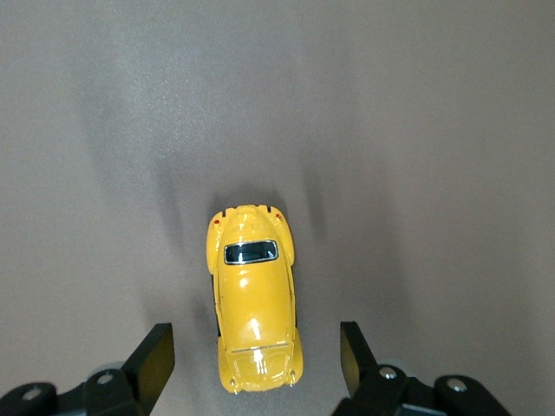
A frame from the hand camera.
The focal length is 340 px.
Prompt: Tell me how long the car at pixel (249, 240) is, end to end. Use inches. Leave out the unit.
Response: 4

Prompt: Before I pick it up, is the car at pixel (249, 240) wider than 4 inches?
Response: no

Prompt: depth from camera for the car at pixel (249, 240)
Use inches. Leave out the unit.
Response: 7

